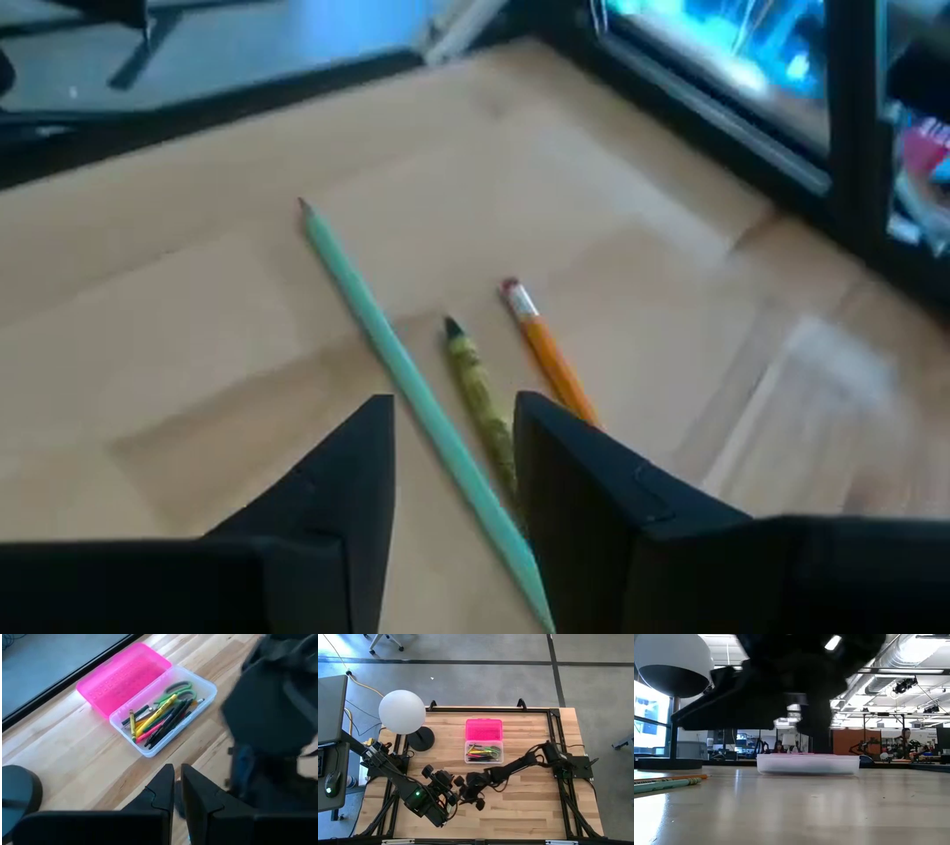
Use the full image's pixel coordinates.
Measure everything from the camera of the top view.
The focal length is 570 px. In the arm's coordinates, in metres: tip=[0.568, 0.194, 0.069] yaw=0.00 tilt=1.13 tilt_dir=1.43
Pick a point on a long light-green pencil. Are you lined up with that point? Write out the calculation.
Long light-green pencil: at (414, 389)
Spot straight below the gripper: (368, 538)
Error right in the image ≈ 0.012 m
Error up in the image ≈ 0.047 m
Image right, in the arm's axes = (cos(yaw), sin(yaw)) = (cos(0.00), sin(0.00)) = (1.000, 0.000)
Image up, in the arm's axes = (-sin(yaw), cos(yaw)) = (0.000, 1.000)
Move = error right · image right + error up · image up = 0.012 · (1.000, 0.000) + 0.047 · (0.000, 1.000) = (0.012, 0.047) m
Goal = tip + move = (0.568, 0.194) + (0.012, 0.047) = (0.580, 0.241) m
Distance to move = √(0.012² + 0.047²) = 0.049 m
Lined up (within 0.02 m)? 0.049 ≥ 0.02, so no
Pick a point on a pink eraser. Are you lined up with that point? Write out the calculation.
Pink eraser: at (512, 282)
Spot straight below the gripper: (368, 538)
Error right in the image ≈ 0.052 m
Error up in the image ≈ 0.102 m
Image right, in the arm's axes = (cos(yaw), sin(yaw)) = (cos(0.00), sin(0.00)) = (1.000, 0.000)
Image up, in the arm's axes = (-sin(yaw), cos(yaw)) = (0.000, 1.000)
Move = error right · image right + error up · image up = 0.052 · (1.000, 0.000) + 0.102 · (0.000, 1.000) = (0.052, 0.102) m
Goal = tip + move = (0.568, 0.194) + (0.052, 0.102) = (0.620, 0.296) m
Distance to move = √(0.052² + 0.102²) = 0.114 m
Lined up (within 0.02 m)? 0.114 ≥ 0.02, so no
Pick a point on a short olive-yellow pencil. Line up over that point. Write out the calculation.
Short olive-yellow pencil: at (476, 397)
Spot straight below the gripper: (368, 538)
Error right in the image ≈ 0.033 m
Error up in the image ≈ 0.048 m
Image right, in the arm's axes = (cos(yaw), sin(yaw)) = (cos(0.00), sin(0.00)) = (1.000, 0.000)
Image up, in the arm's axes = (-sin(yaw), cos(yaw)) = (0.000, 1.000)
Move = error right · image right + error up · image up = 0.033 · (1.000, 0.000) + 0.048 · (0.000, 1.000) = (0.033, 0.048) m
Goal = tip + move = (0.568, 0.194) + (0.033, 0.048) = (0.601, 0.242) m
Distance to move = √(0.033² + 0.048²) = 0.058 m
Lined up before the move (within 0.02 m)? 0.058 ≥ 0.02, so no
